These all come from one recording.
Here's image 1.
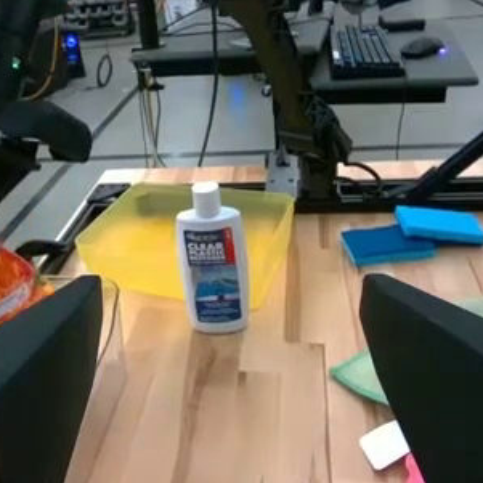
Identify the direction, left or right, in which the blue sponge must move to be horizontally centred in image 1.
Left.
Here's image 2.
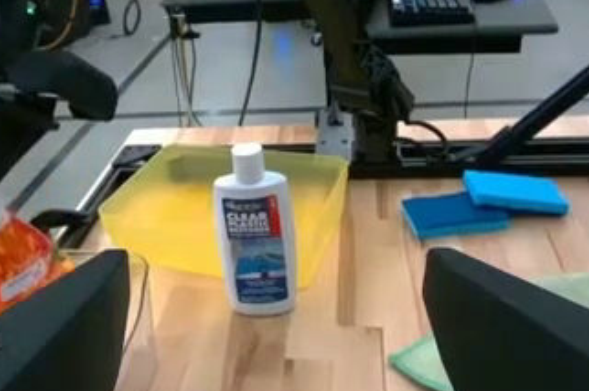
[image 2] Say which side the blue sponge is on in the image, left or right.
Right.
